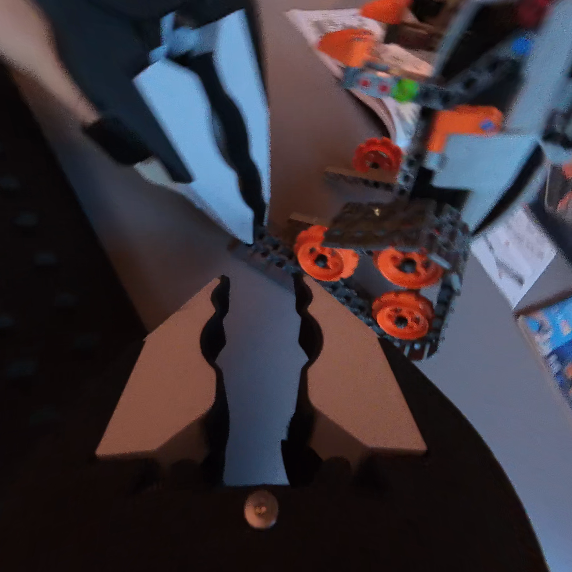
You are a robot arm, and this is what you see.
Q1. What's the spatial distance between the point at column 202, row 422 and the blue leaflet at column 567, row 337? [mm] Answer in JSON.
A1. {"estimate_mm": 363}

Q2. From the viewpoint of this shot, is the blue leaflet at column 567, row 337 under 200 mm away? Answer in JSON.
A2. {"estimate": false}

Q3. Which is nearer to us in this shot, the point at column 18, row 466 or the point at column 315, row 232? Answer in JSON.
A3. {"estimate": "point at column 18, row 466"}

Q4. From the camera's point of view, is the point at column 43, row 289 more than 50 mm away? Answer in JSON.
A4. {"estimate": true}

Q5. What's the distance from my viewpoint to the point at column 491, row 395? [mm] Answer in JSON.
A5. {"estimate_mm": 233}

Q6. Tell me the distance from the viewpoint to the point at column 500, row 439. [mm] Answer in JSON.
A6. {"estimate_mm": 220}

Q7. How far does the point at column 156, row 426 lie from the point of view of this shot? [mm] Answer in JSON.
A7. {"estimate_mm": 64}

